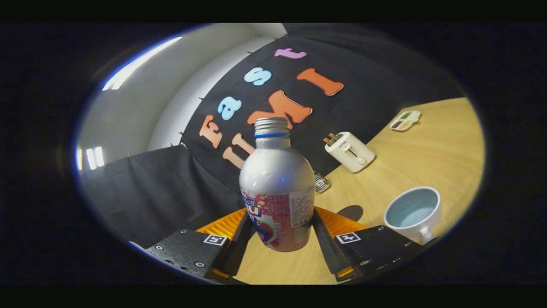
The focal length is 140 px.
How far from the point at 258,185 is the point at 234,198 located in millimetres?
1348

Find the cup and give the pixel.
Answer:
[413,213]

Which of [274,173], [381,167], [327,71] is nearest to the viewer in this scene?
[274,173]

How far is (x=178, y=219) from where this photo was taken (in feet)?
2.74

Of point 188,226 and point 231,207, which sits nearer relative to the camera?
point 188,226

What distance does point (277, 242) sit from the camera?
0.371 ft

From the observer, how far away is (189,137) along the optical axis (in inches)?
51.01

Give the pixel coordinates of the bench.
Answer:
(427, 149)

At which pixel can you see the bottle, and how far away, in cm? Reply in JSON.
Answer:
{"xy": [277, 194], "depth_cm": 9.5}

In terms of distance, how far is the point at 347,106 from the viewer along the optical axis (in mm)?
711

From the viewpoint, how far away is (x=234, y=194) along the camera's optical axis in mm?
1340

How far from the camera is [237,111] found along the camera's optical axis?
39.38 inches

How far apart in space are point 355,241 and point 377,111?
902 millimetres

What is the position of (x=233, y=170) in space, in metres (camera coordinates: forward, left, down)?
(1.244, 0.402, 0.108)

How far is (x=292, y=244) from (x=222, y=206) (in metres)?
1.27

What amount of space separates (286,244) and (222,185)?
137.1 centimetres

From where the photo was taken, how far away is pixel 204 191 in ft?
3.90

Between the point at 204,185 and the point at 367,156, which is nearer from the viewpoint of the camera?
the point at 367,156

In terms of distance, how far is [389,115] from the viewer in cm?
61.4

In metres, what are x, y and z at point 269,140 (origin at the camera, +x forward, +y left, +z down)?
(0.105, 0.005, -0.016)
